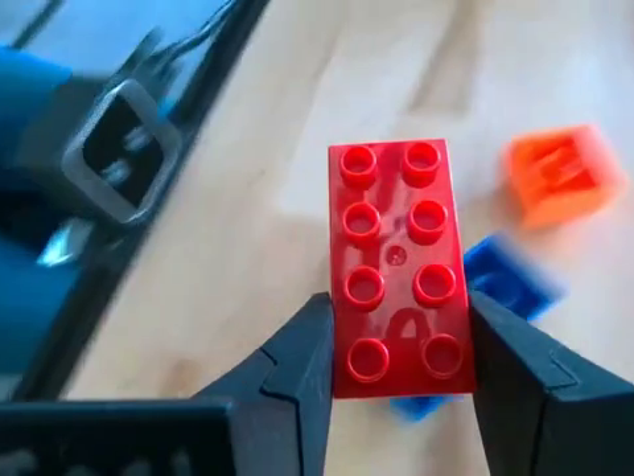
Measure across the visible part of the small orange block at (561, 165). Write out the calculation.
Physical span ≈ 3.6 cm
Endpoints: (552, 130), (576, 217)
Apparent span = √((576 - 552)² + (217 - 130)²) = 90 px
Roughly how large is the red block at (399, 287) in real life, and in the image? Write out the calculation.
Physical span ≈ 6.1 cm
Endpoints: (393, 143), (405, 394)
Apparent span = √((405 - 393)² + (394 - 143)²) = 251 px
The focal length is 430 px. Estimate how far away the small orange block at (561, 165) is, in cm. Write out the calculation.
Distance = focal length × physical span / apparent span = 430 × 3.6 / 90 = 17.2 cm
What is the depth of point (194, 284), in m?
0.179
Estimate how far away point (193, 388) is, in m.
0.160
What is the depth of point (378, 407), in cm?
15.1
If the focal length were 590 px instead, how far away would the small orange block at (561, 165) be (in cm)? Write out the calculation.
Distance = focal length × physical span / apparent span = 590 × 3.6 / 90 = 23.6 cm
